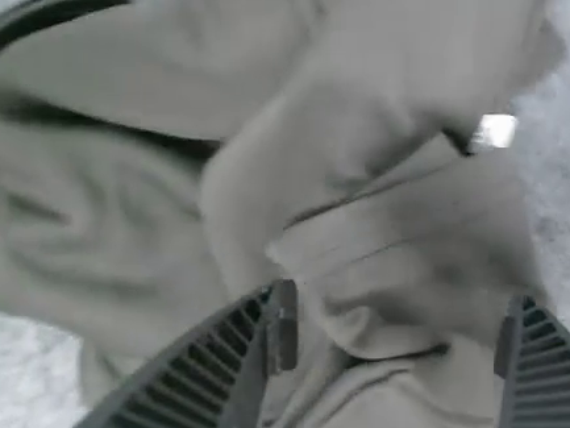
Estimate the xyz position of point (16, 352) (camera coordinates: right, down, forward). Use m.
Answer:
(-0.092, 0.048, 0.216)

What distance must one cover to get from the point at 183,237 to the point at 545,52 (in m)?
0.13

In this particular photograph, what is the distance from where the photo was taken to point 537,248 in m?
0.22

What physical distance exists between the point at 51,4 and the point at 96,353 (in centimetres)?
10.8

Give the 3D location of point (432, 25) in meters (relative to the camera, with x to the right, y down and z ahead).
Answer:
(0.042, -0.054, 0.165)

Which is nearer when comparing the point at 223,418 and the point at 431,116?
the point at 223,418

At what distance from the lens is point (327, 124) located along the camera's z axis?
0.527ft

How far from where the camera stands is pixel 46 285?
0.18m

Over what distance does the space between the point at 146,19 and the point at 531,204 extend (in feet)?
0.48

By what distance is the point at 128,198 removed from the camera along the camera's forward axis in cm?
17.3

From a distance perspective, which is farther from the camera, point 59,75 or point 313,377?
point 313,377

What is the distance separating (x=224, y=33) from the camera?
0.17m

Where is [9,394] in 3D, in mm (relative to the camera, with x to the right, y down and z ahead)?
(-95, 63, 218)

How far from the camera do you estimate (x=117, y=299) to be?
0.592 feet

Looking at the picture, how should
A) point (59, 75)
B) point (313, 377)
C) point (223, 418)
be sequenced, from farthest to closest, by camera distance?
point (313, 377)
point (59, 75)
point (223, 418)

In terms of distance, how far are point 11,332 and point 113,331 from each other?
0.180 ft

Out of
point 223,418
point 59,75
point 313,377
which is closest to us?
point 223,418

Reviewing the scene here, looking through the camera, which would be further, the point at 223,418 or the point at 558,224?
the point at 558,224

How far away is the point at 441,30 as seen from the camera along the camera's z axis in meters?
0.17

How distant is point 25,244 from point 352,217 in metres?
0.09

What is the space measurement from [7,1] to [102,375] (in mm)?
126

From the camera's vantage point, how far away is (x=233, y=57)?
0.549ft

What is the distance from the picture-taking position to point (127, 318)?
18.0cm
